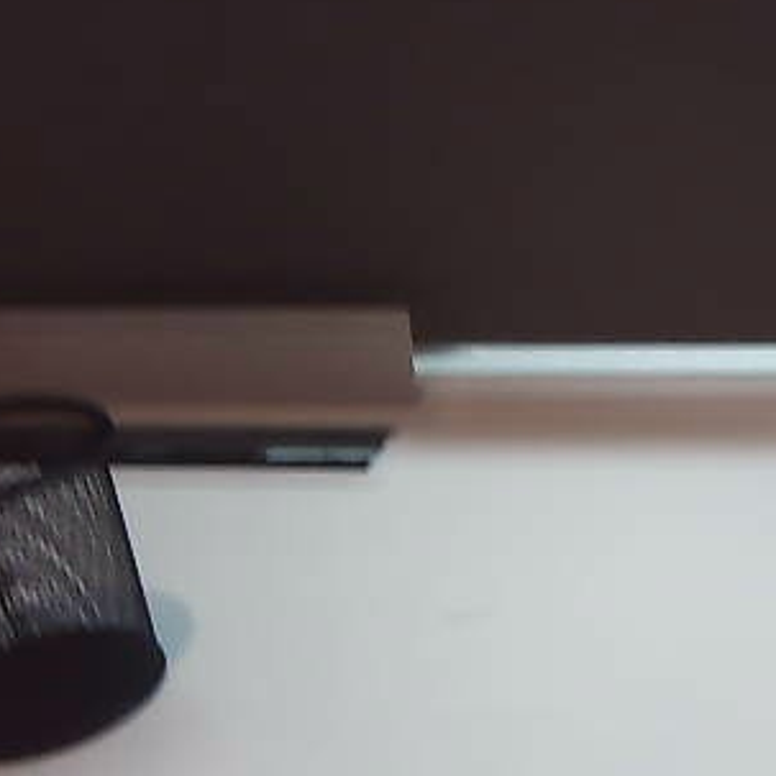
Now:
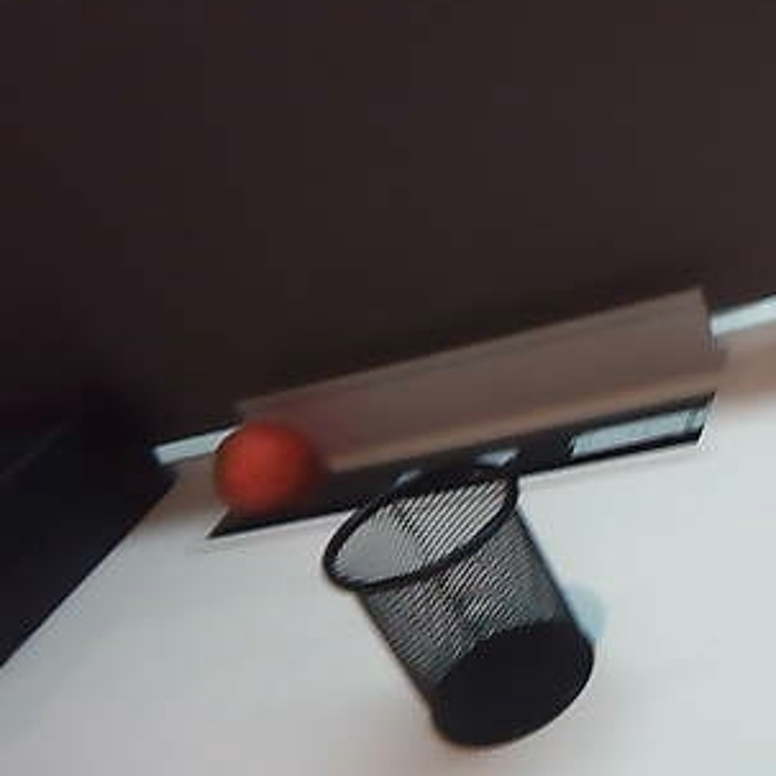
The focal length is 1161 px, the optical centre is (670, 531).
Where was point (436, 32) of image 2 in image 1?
out of view
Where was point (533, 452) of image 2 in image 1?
[169, 445]
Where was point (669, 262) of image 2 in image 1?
[379, 279]
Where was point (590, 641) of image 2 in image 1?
[164, 658]
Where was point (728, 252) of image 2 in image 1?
[446, 284]
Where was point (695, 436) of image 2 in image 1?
[361, 464]
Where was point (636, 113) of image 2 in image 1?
[375, 107]
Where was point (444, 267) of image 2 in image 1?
[113, 218]
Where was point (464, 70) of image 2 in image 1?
[188, 2]
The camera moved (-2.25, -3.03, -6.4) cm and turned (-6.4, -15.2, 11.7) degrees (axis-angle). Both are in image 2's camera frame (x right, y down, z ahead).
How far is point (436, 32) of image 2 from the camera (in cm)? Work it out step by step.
In image 1: out of view, so can't triangulate
Estimated depth ≈ 68.3 cm
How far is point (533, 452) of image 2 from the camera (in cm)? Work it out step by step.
In image 1: (169, 445)
Lens distortion: small
With the camera's turn undone = (169, 445) rotated by (6.4, 15.2, -11.7) degrees = (480, 392)
Parallax in y = 392 - 452 = -60 px
Pixels from centre = 392 - 531 = -139 px
Depth = (focal length · move down - pixels from centre · move ahead) / parallax = (1161 · (-3.03) - (-139) · (-6.4)) / (-60) = (-3517.83 - 889.6) / (-60) = -4407.43 / (-60) = 73.5 cm
